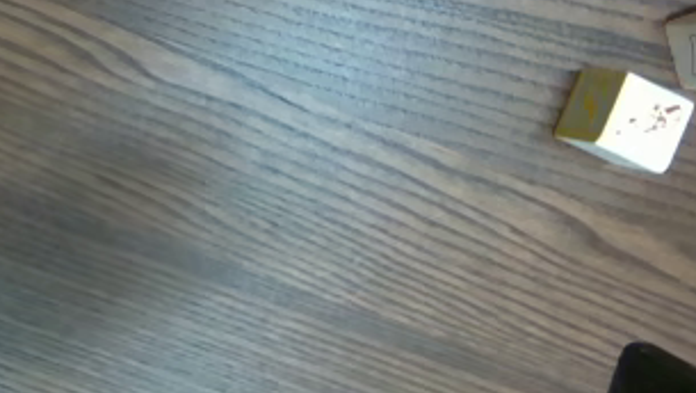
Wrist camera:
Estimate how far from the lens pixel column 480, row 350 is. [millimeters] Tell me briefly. Somewhere near 331 mm.
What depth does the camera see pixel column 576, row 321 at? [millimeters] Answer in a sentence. Pixel column 576, row 321 sits about 340 mm away.
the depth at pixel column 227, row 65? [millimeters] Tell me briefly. 280 mm, roughly.
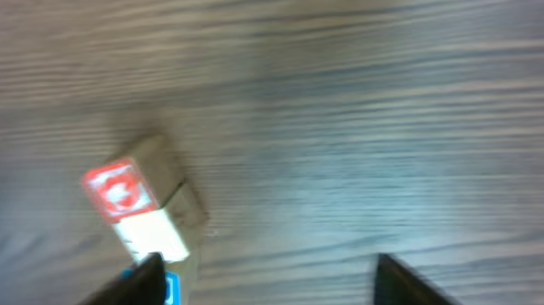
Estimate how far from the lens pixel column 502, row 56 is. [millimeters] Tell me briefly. Somewhere near 141 mm.
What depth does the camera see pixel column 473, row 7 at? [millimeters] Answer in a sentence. Pixel column 473, row 7 sits about 136 mm away.
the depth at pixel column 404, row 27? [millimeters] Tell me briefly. 143 mm, roughly.
